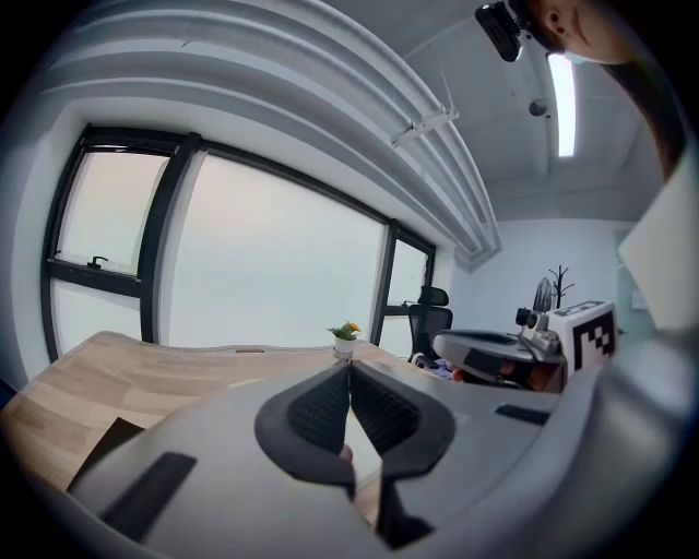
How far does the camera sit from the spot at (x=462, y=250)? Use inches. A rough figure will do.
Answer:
Its depth is about 87 inches.
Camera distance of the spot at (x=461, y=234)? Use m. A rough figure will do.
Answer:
The depth is 1.97 metres.
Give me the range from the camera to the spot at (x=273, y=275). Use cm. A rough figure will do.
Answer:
Depth: 102 centimetres.
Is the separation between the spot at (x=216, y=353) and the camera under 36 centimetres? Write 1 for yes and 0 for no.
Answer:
0
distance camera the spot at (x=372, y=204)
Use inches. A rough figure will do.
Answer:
It's 52 inches away.
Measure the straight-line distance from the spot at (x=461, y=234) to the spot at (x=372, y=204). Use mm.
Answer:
They're about 1482 millimetres apart.
